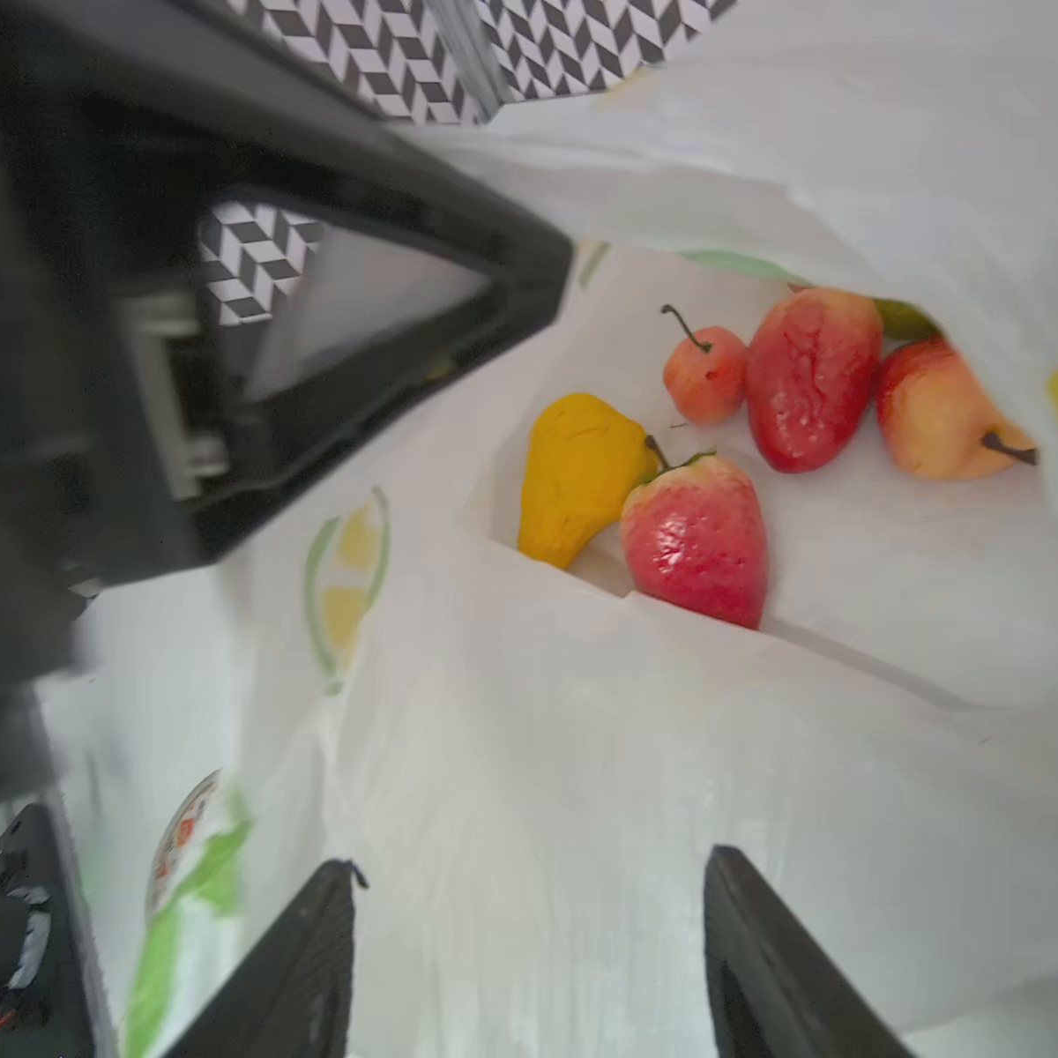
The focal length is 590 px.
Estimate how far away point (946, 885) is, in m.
0.178
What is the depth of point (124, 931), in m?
0.343
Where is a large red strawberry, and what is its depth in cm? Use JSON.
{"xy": [811, 375], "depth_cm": 24.5}
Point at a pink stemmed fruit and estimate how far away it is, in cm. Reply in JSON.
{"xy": [941, 411], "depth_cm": 21.9}
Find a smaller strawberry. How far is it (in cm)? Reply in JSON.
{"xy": [696, 540], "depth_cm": 23.9}
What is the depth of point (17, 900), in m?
0.362
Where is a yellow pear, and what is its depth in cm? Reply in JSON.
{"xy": [579, 477], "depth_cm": 28.4}
